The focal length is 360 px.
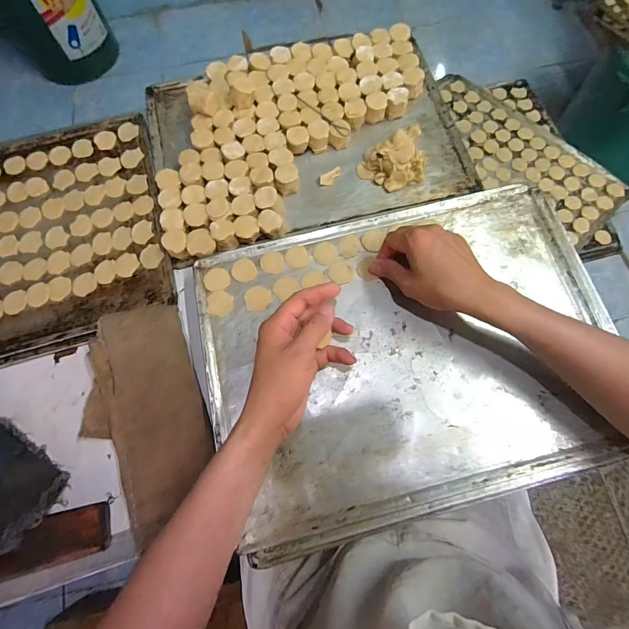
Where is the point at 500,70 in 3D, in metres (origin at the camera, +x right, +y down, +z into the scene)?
(0.884, -1.159, 1.619)

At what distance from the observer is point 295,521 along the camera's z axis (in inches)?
14.42

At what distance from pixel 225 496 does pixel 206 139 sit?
0.463 meters

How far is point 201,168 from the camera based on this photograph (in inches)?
19.64

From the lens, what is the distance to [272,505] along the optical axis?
37.4cm

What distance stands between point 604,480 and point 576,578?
11.53 inches

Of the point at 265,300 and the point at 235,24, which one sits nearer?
the point at 265,300

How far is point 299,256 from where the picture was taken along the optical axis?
1.483 ft

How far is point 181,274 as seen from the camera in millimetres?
488

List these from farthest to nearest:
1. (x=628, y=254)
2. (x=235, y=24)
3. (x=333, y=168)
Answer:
(x=235, y=24)
(x=628, y=254)
(x=333, y=168)

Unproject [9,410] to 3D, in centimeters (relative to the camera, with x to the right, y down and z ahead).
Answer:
(-36.6, 11.4, 44.5)

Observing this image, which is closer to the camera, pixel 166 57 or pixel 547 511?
pixel 547 511

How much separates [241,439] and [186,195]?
34.1cm

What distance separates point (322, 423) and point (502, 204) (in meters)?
0.364

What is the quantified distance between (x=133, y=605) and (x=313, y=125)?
567mm

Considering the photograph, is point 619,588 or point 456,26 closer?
point 619,588

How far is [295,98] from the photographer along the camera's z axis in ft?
1.727

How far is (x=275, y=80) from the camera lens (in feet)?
1.754

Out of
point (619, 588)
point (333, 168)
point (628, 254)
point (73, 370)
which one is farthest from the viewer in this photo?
point (628, 254)

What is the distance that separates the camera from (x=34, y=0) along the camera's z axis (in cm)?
134.3

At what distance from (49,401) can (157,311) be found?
176 millimetres

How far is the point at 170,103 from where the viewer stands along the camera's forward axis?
0.574 meters

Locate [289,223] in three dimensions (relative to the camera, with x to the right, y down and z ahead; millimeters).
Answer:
(-35, -130, 502)
